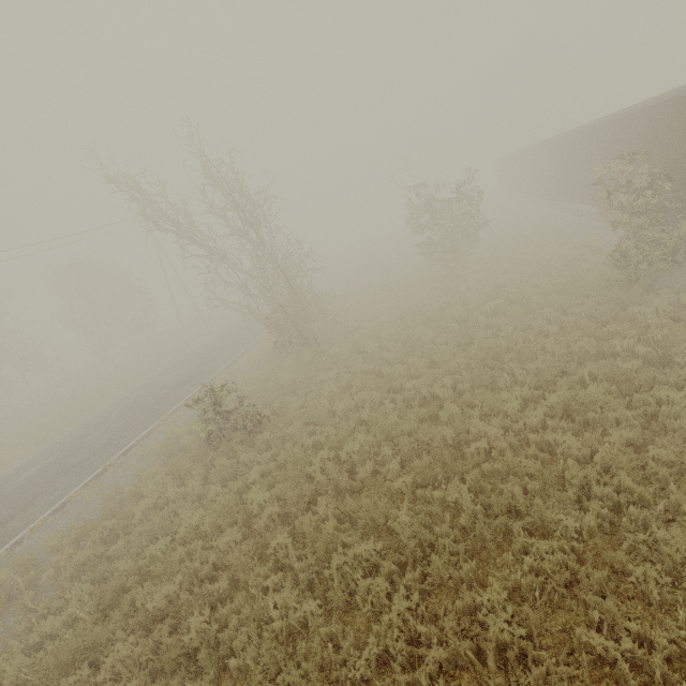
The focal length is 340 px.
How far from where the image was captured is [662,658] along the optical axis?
3736 millimetres

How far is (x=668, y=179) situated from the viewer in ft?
31.0

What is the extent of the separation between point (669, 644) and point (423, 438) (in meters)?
4.59

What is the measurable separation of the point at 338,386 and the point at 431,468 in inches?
221

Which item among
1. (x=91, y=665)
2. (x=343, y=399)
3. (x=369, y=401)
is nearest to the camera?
(x=91, y=665)

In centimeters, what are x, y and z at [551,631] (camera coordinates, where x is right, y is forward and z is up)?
(262, 431, -363)

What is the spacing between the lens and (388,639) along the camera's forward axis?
4.65 metres

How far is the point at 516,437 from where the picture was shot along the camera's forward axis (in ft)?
24.1

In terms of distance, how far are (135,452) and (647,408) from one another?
15.6 m

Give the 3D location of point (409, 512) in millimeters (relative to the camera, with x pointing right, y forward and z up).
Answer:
(1257, 6434, -3187)

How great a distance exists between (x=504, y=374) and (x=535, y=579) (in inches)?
214

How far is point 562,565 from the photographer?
4.92m

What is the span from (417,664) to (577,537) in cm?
304

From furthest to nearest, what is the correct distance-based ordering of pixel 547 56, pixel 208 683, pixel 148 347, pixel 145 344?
1. pixel 547 56
2. pixel 145 344
3. pixel 148 347
4. pixel 208 683

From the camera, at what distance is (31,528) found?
10562 millimetres

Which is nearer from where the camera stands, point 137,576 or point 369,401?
point 137,576

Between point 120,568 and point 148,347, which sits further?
point 148,347

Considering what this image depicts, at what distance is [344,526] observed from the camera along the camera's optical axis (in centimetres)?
675

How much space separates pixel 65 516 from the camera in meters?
10.8

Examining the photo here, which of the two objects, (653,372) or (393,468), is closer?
(393,468)

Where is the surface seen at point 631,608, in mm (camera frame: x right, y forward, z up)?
(3435, 4078, -3154)

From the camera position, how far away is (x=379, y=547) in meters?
5.89

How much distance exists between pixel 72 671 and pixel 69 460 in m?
10.8
